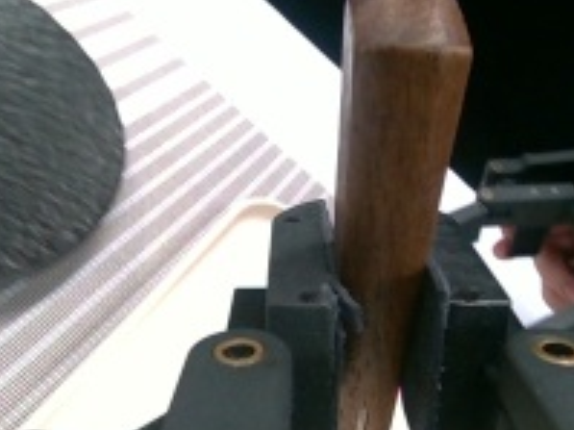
Give me the depth of the handle at 396,148. Report lengths in m. Return JSON.
Answer:
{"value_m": 0.077}
Give me the depth of point 350,266. Report lengths in m. Return JSON.
Answer:
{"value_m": 0.088}
Give me the depth of point 350,419. Report lengths in m. Return JSON.
Answer:
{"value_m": 0.099}
Give me the depth of point 413,148. Report lengths in m. Return JSON.
Answer:
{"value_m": 0.076}
